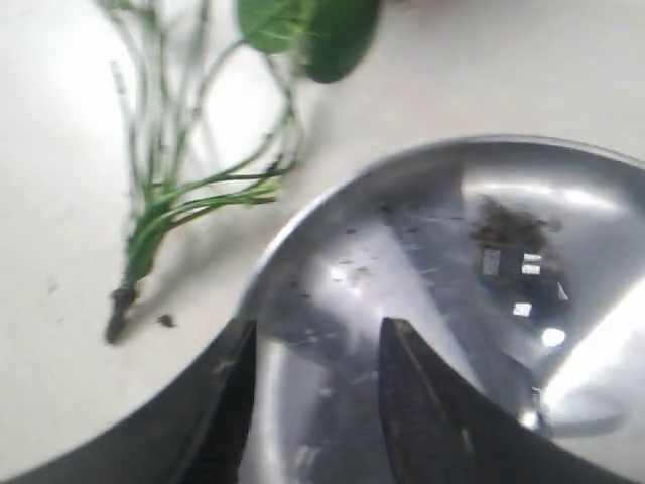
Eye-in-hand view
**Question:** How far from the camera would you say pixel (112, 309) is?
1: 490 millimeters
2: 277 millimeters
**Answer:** 2

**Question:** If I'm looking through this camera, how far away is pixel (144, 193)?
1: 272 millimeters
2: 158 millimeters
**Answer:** 1

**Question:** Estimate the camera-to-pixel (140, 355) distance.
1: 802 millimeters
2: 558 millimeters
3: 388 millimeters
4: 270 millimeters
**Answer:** 4

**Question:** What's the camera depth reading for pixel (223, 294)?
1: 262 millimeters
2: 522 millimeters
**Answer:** 1

